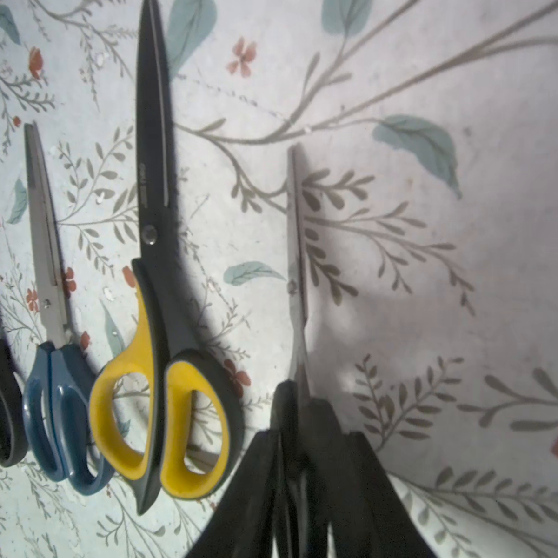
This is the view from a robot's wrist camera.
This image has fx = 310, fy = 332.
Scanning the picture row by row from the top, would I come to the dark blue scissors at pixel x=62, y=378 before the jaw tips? Yes.
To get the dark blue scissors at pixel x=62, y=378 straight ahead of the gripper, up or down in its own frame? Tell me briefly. You'd move down.
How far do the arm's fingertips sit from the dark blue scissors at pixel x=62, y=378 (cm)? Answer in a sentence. The distance separating the dark blue scissors at pixel x=62, y=378 from the fingertips is 13.3 cm.
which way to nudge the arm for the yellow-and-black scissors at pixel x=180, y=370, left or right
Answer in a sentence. The lateral correction needed for the yellow-and-black scissors at pixel x=180, y=370 is to the left.
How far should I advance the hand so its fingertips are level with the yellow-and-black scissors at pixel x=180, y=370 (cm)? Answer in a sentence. The approach-axis offset between the TCP and the yellow-and-black scissors at pixel x=180, y=370 is 2.4 cm.
